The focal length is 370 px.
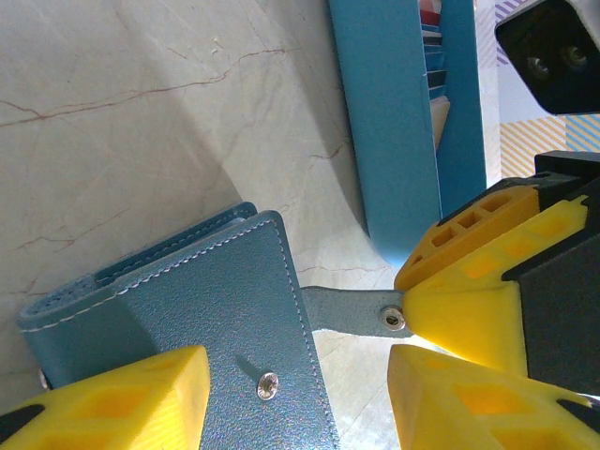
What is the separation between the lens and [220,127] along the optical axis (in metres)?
0.124

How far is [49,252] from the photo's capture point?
0.277 feet

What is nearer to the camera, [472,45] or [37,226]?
[37,226]

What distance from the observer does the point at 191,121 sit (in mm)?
115

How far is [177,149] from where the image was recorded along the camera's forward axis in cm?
11.1

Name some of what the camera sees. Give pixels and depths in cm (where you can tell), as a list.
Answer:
- credit cards (430, 56)
- blue oval tray (394, 122): 16.4 cm
- card holder (197, 319): 9.6 cm

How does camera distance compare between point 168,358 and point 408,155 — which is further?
point 408,155

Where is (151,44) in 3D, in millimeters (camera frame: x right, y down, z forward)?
(-41, -52, 104)

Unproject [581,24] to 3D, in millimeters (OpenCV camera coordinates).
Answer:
(89, -62, 113)

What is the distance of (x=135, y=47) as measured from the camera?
0.329ft

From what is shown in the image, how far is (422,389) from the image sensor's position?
2.77 inches

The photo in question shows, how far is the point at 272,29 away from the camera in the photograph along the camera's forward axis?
144 millimetres

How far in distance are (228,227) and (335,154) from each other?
8.2 cm

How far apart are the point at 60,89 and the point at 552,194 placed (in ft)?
0.512

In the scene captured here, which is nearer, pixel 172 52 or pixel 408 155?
pixel 172 52

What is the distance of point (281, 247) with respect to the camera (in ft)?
0.404

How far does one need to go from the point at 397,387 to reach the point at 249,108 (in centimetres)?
10.3

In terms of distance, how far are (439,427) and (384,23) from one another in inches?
5.87
